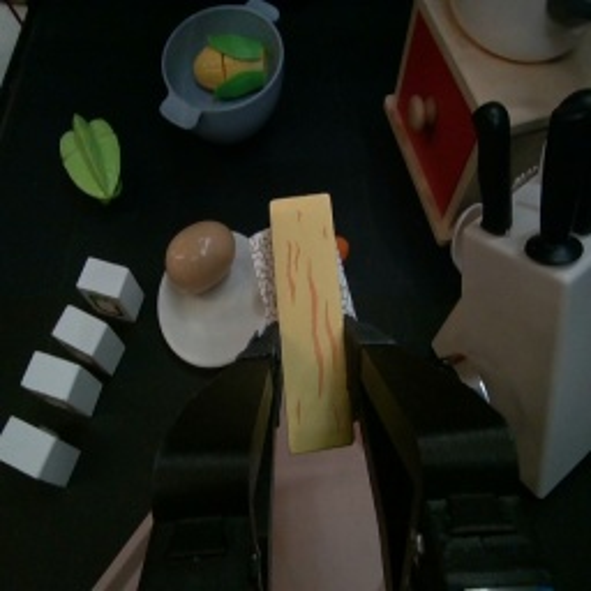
What distance is the grey-blue bowl at 227,72 from the camera at?
15.0 in
Is the brown egg at 202,252 nearer to the point the photo was taken from than the point at 354,123? True or false?
true
Compute the depth of the small white plate at 185,331 in camera coordinates.
11.6 in
